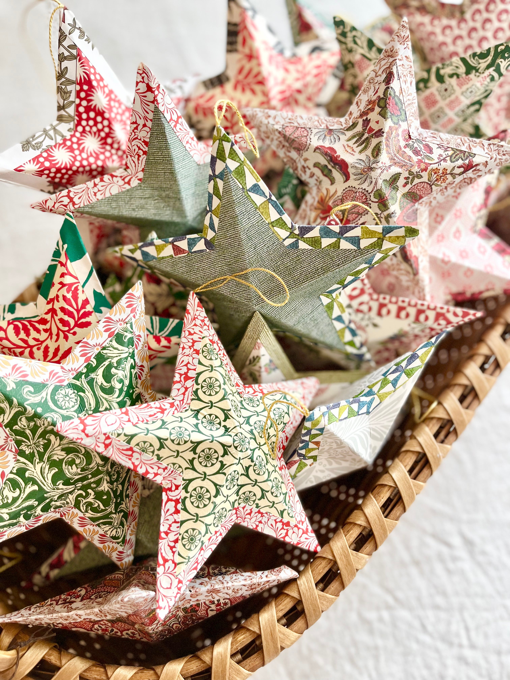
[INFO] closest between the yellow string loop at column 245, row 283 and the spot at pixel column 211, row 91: the yellow string loop at column 245, row 283
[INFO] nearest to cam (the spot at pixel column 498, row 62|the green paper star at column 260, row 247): the green paper star at column 260, row 247
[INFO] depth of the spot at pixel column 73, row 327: 26 centimeters
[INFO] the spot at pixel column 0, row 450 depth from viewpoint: 24 centimeters
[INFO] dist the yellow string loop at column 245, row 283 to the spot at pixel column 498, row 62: 15 centimeters
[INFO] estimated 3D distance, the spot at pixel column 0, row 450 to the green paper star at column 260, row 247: 12 centimeters
